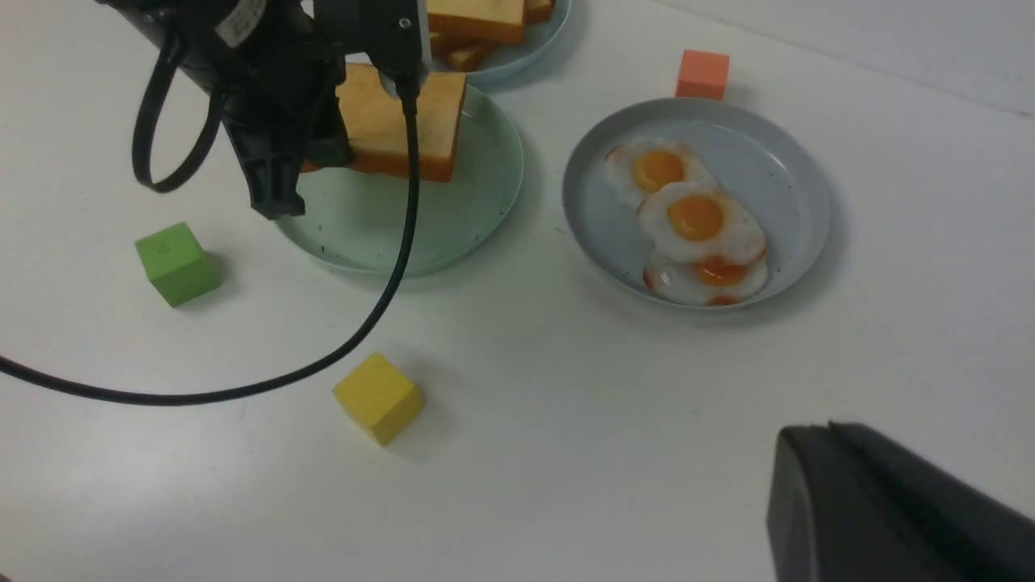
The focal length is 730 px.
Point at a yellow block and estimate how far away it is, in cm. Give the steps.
Location: (378, 397)
Opposite edges: (353, 371), (406, 425)
Size in pixels = √((406 - 353)² + (425 - 371)²) = 76 px
Actual size ≈ 4.6 cm
Distance = focal length · actual size / size in pixels = 730 · 4.6 / 76 = 44.2 cm
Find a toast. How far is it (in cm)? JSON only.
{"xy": [372, 111], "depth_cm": 50.0}
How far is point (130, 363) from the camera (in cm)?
47.5
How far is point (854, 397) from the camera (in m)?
0.46
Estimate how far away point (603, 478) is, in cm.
43.7
